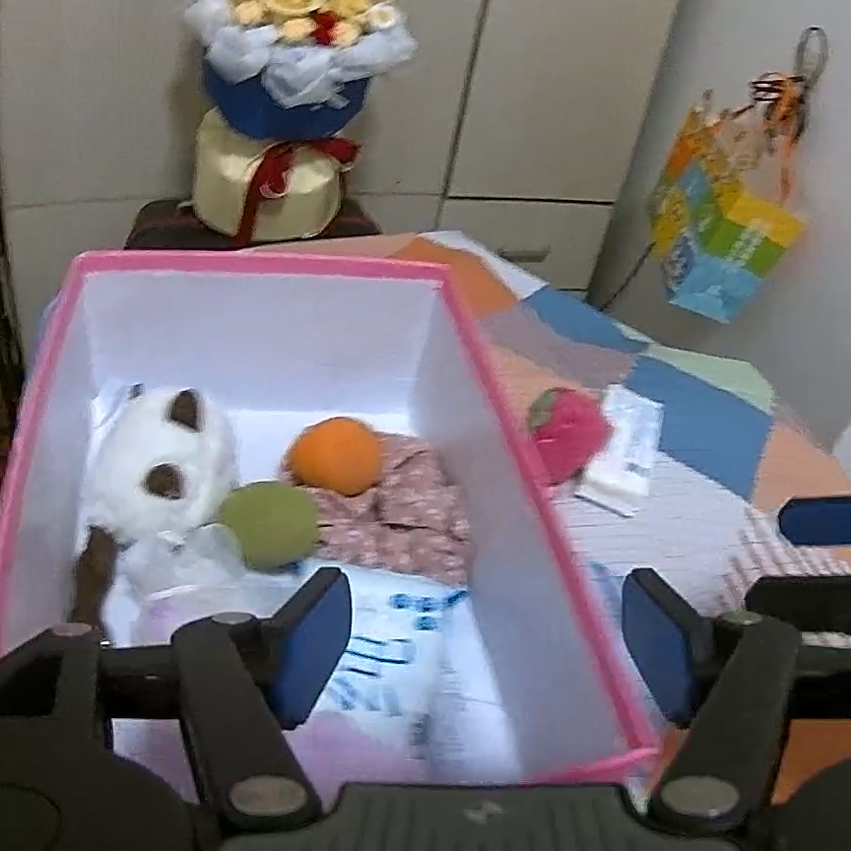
Operator: To hide the green ball at column 272, row 521, which half of the photo should you cover, the left or right?
Robot: left
Operator: Which half, bottom or top, does the pink strawberry plush occupy after the frame is given a three-quarter turn anticlockwise?
Robot: bottom
Operator: Of the two ends of the x-interval covering the white plush animal and the pink strawberry plush, which, right or left, is set by the white plush animal?
Robot: left
Operator: If I put my fingers on the left side of the green ball at column 272, row 521, from the camera's view, are they between the green ball at column 272, row 521 and the small white packet at column 626, row 450?
Robot: no
Operator: If a horizontal line sweeps up the photo from its bottom edge, which would it touch first, the printed white pack or the small white packet at column 626, row 450?
Robot: the printed white pack
Operator: Sorting objects by depth in ascending order, with depth measured from the camera, which comes last, the pink strawberry plush or the printed white pack?
Robot: the pink strawberry plush
